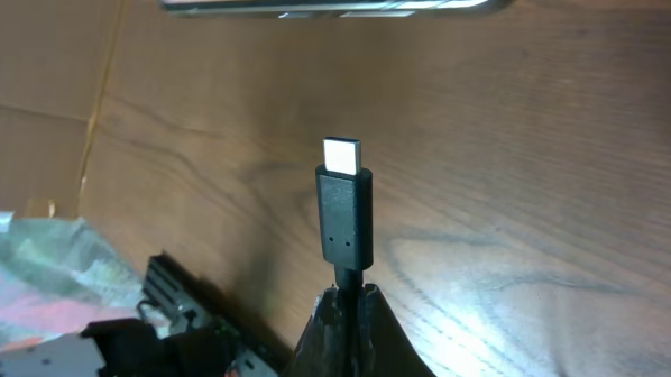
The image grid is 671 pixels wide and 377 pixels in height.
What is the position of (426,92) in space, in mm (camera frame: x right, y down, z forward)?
(81, -85, 318)

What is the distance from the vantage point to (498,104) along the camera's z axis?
0.924 feet

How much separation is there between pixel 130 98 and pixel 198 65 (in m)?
0.207

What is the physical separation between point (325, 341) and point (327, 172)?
3.8cm

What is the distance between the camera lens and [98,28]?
69.6cm

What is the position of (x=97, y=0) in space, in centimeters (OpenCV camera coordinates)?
(-45.0, -35.5, 68.2)

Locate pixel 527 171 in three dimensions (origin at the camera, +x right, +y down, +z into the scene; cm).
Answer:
(14.3, -1.3, 26.7)

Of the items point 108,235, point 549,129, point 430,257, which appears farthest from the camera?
point 108,235

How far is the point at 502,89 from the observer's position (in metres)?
0.281

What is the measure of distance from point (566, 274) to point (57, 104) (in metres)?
0.844

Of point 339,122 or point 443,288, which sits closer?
point 443,288

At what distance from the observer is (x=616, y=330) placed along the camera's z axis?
23.1 centimetres

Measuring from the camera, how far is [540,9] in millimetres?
267

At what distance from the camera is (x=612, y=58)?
240 millimetres

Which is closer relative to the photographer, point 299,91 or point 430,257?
point 430,257

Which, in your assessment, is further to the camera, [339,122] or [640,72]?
[339,122]

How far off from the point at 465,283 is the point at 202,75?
0.446 meters

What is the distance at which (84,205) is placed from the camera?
0.746 meters

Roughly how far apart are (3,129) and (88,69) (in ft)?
0.580

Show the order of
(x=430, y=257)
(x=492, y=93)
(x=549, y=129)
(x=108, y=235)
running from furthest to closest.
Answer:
(x=108, y=235) → (x=430, y=257) → (x=492, y=93) → (x=549, y=129)

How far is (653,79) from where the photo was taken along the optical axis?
22.7cm

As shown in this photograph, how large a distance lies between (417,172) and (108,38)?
71.0 centimetres

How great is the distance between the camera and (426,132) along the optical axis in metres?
0.316
